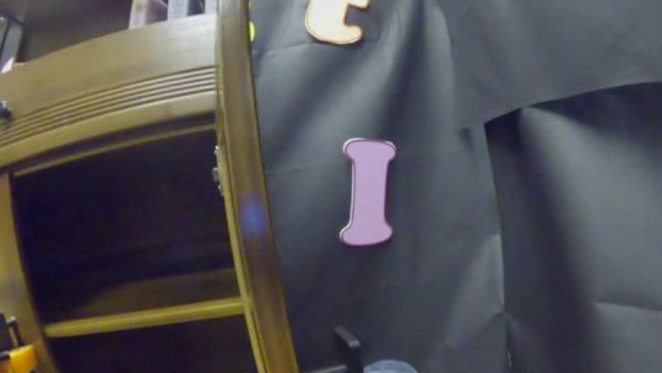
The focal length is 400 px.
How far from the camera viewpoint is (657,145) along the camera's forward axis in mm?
451

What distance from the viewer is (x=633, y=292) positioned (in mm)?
474

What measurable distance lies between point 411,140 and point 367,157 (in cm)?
14.4

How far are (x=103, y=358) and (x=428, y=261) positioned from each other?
87.3 cm

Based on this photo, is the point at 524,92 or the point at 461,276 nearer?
the point at 524,92

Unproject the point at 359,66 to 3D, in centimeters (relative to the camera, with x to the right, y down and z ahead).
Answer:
(7.5, -38.5, 106.0)

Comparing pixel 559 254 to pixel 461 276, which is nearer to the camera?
pixel 559 254

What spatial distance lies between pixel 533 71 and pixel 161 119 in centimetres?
67.1

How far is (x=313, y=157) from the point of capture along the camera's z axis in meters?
1.018

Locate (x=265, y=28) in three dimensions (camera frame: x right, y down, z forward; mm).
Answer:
(-192, -533, 1062)

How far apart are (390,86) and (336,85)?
0.147 m

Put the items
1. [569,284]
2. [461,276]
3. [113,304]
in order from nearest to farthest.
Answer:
1. [113,304]
2. [569,284]
3. [461,276]

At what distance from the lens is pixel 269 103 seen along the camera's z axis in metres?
1.023

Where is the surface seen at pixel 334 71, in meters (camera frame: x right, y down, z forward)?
(0.005, -0.363, 1.049)

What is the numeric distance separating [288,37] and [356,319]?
928mm

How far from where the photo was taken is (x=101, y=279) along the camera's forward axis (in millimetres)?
633

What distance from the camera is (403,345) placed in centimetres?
103.2

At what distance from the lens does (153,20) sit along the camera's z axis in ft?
2.150

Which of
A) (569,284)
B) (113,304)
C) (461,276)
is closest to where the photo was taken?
(113,304)

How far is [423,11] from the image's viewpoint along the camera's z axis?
1.125 metres

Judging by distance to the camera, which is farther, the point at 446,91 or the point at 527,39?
the point at 446,91

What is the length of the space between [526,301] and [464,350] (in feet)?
0.997

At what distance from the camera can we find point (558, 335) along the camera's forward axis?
679 millimetres
